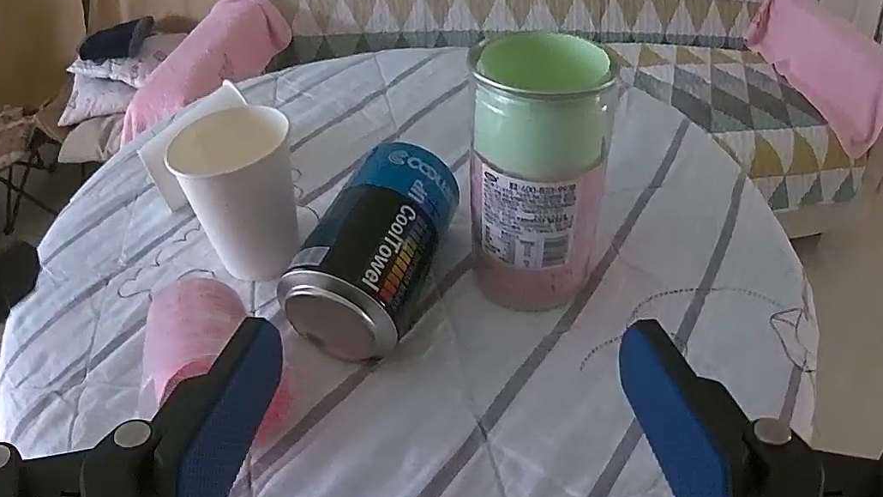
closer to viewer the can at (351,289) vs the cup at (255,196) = The can
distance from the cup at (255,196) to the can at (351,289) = 0.08 meters
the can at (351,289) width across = 0.06 meters
